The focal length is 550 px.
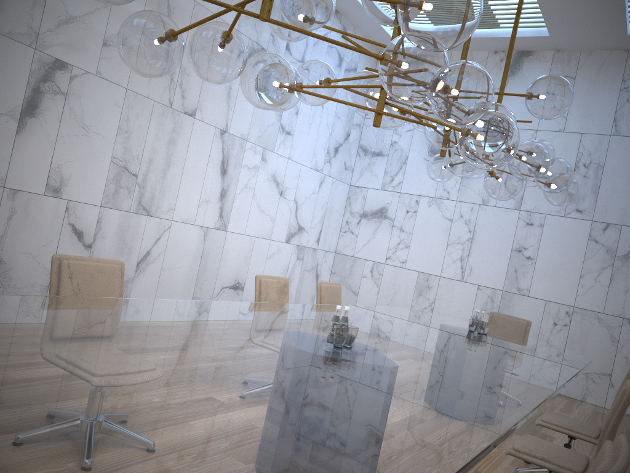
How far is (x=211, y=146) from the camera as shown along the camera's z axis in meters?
6.83

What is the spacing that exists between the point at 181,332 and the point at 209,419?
1.06 meters

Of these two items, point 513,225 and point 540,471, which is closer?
point 540,471

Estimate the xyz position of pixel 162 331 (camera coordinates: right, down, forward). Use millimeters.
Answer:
(-679, 421, 2434)

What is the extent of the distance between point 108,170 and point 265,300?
2353 mm

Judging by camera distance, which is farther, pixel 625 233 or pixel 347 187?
pixel 347 187

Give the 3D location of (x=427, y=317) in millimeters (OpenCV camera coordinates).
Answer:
(1208, 866, 5837)

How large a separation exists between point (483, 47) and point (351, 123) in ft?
8.03

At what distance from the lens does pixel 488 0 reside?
7470 mm

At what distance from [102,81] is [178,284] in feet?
8.42

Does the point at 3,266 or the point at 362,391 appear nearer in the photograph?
the point at 362,391

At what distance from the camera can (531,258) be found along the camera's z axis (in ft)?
26.7

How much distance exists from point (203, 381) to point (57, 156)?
4.12 metres

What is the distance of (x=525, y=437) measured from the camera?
3.39 metres

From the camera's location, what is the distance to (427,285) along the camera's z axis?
8.91m

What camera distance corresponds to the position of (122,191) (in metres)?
5.84

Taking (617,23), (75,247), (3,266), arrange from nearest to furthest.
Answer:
(3,266)
(75,247)
(617,23)

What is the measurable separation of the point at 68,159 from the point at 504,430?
15.4 ft

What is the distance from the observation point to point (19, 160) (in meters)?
4.87

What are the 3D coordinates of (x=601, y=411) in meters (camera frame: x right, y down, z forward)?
(3.74, 2.29, 7.13)

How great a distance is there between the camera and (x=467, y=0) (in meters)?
1.74

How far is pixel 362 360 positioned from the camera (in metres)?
2.75

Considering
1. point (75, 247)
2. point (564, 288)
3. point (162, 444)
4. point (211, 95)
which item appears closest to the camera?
point (162, 444)
